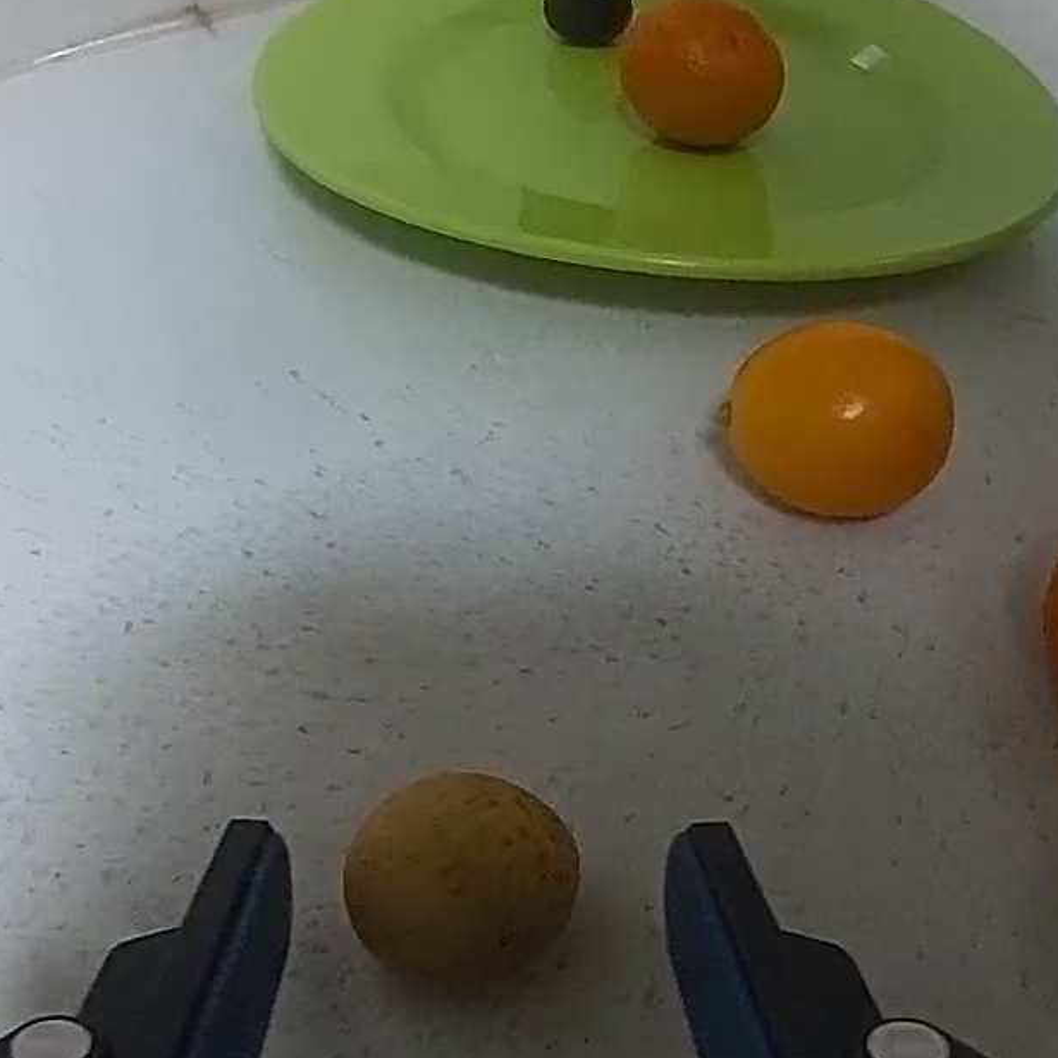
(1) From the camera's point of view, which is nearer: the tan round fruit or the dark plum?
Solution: The tan round fruit.
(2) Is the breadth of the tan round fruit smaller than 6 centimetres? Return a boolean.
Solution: True
